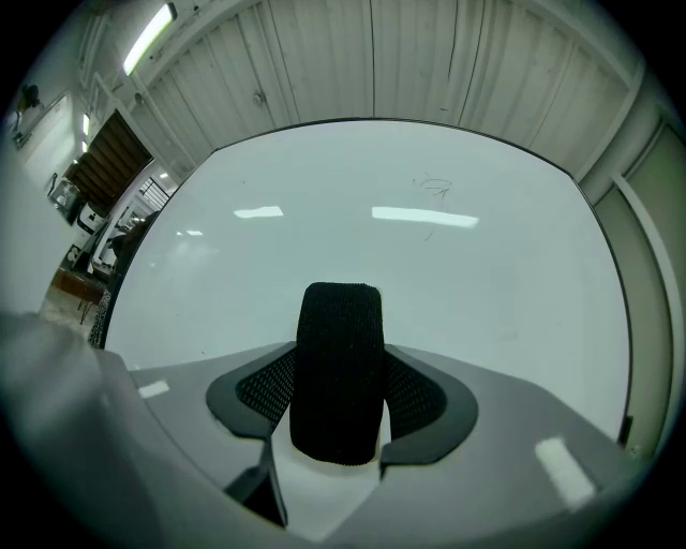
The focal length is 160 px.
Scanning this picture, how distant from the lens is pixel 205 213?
0.229 meters

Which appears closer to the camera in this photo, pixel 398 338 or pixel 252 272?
pixel 398 338

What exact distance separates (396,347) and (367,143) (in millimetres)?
286

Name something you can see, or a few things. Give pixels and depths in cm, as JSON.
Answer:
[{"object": "eraser", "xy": [340, 370], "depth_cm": 8.1}, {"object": "whiteboard", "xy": [354, 237], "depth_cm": 15.0}]

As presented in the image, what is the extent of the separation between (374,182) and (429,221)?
0.081 m

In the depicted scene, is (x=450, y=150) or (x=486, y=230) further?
(x=450, y=150)

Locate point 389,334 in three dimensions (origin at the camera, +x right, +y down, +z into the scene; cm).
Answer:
(3.3, 4.6, 11.2)

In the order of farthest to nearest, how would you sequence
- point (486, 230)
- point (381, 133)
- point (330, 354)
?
point (381, 133)
point (486, 230)
point (330, 354)

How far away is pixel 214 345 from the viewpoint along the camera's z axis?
13.0 cm

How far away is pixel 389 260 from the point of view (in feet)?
0.443

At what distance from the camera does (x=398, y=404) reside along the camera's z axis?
0.066 m

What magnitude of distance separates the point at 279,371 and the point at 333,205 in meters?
0.161

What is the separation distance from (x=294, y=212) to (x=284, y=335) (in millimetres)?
133

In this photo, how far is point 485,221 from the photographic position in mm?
133

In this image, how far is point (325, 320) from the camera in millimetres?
94

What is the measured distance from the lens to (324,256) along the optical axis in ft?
0.483

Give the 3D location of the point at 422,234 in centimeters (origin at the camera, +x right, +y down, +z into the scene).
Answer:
(7.3, -3.5, 13.9)

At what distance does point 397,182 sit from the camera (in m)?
0.172
